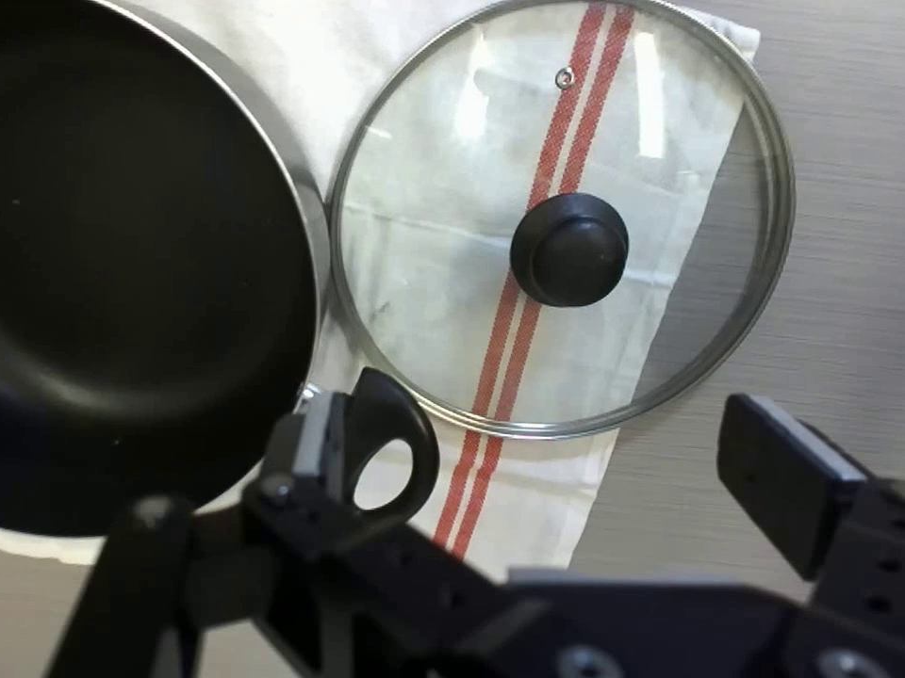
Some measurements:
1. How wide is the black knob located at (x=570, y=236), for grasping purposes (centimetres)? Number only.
5.6
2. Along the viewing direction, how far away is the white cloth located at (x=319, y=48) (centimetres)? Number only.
34.9
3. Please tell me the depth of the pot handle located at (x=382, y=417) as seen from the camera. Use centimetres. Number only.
30.5
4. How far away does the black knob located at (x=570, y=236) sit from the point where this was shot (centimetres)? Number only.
32.7
